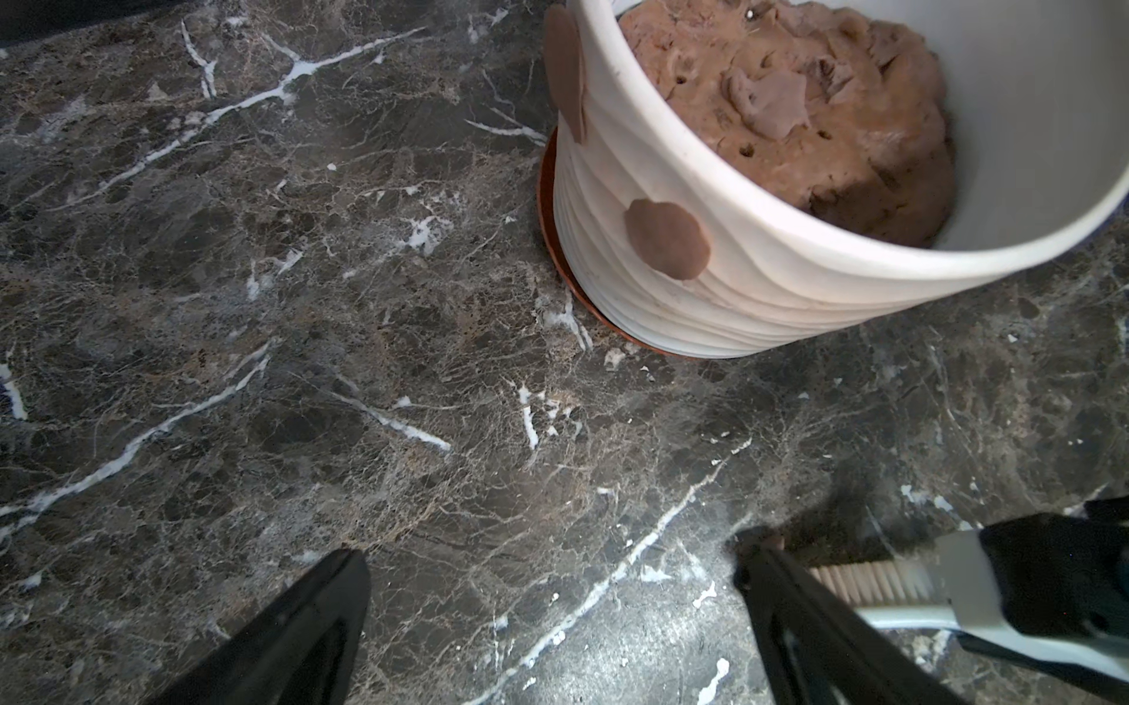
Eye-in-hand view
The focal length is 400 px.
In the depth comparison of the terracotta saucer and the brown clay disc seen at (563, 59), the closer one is the brown clay disc.
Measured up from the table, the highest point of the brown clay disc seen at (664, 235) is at 6 inches.
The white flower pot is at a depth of 5 inches.
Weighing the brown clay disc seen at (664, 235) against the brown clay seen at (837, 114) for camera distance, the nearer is the brown clay disc.
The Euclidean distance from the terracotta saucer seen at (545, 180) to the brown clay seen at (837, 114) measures 7 inches.
